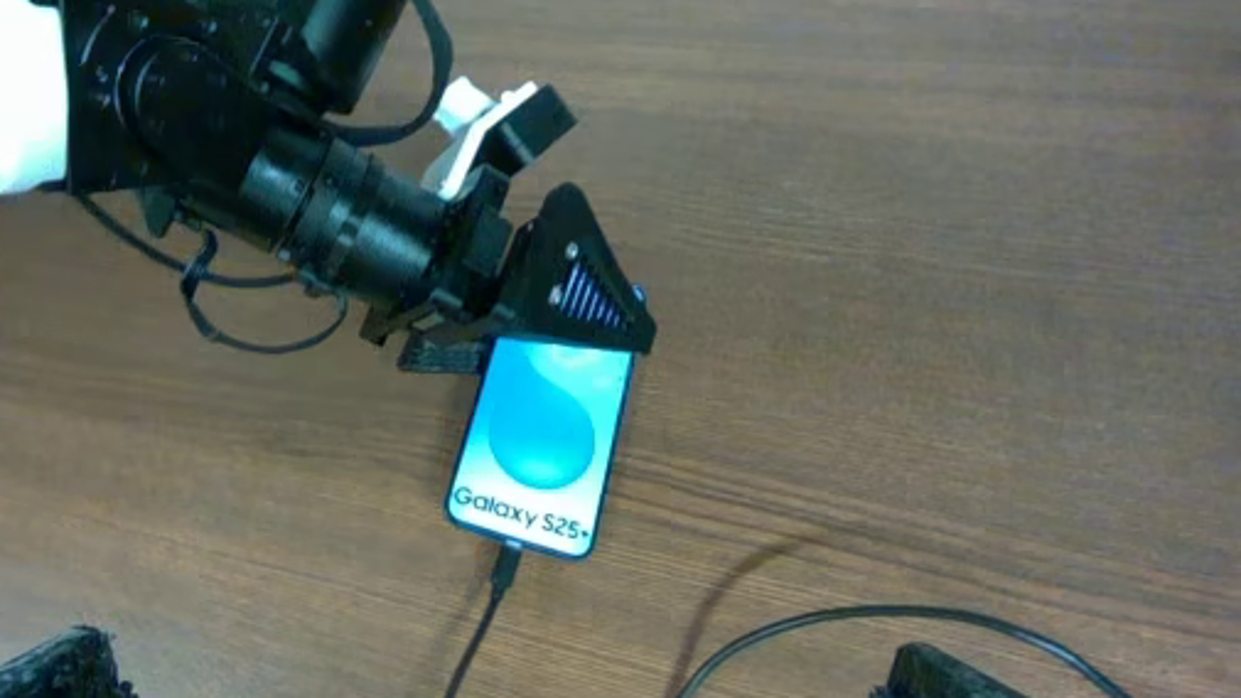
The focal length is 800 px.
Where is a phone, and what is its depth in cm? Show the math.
Position in the image: (527, 492)
Endpoints: (469, 428), (611, 458)
Apparent span = √((611 - 469)² + (458 - 428)²) = 145 px
True span ≈ 7.6 cm
Depth = focal length × true span / apparent span = 800 × 7.6 / 145 = 41.9 cm
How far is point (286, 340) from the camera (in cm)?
48.5
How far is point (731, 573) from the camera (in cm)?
38.0
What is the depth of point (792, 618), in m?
0.365
